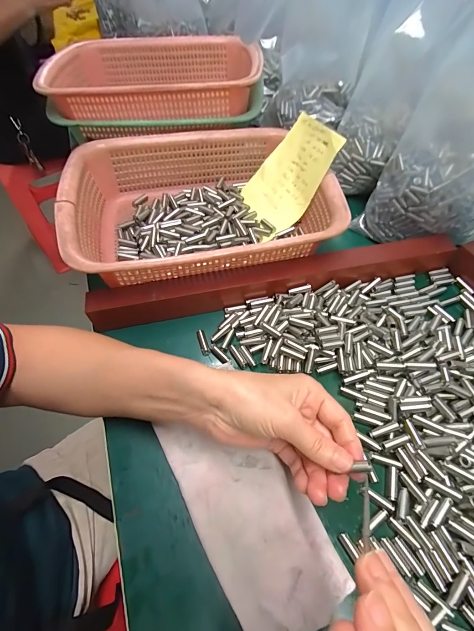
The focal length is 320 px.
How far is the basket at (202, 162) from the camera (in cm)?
38.0
